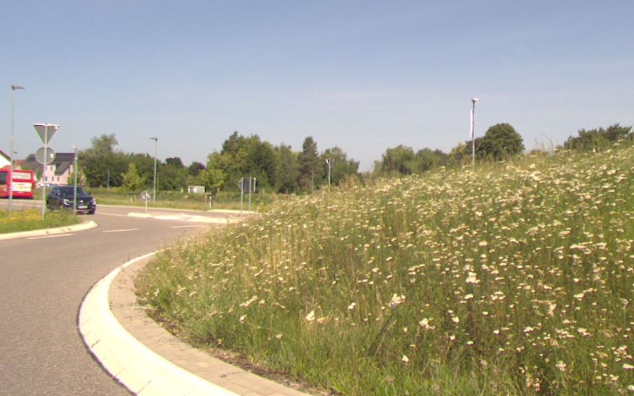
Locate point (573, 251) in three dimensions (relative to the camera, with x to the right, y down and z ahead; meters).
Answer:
(2.10, 0.42, 5.11)

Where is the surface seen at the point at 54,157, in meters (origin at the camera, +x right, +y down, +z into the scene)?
(-9.22, -1.44, 23.70)

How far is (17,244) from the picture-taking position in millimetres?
18038

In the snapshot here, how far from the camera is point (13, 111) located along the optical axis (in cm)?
3468

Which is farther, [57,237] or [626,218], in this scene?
[57,237]

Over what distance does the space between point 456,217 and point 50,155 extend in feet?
66.0

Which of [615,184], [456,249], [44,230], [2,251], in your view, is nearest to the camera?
[456,249]

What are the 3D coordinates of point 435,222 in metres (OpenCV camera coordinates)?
(1.29, 0.26, 6.90)

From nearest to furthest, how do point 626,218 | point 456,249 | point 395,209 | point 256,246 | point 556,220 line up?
point 626,218, point 556,220, point 456,249, point 395,209, point 256,246

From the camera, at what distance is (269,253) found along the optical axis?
304 inches

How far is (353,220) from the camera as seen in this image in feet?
23.3

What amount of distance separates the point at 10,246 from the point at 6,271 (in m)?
6.21

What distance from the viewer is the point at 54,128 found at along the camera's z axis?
2365 centimetres

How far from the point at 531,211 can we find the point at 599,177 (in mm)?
1510

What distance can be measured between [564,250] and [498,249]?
60cm

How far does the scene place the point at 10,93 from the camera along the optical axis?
113ft

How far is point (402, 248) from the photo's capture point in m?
6.85

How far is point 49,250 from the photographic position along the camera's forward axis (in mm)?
16068

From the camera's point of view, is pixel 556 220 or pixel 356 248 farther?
pixel 356 248

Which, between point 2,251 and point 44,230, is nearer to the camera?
point 2,251

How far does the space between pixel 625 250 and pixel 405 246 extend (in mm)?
2076

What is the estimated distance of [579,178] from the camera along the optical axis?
26.1ft

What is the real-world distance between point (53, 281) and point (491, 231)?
7.40 m
